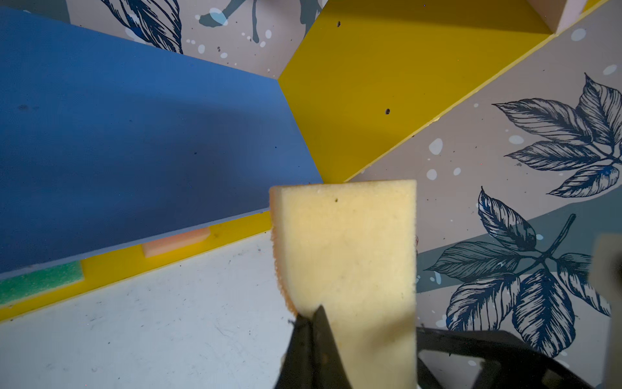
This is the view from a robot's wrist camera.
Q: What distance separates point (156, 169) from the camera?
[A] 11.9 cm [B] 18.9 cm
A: B
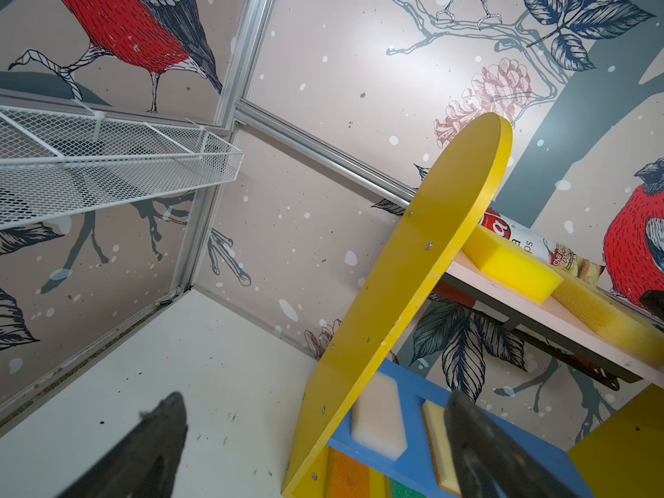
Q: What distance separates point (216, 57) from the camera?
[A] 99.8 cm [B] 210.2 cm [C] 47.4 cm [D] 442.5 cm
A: C
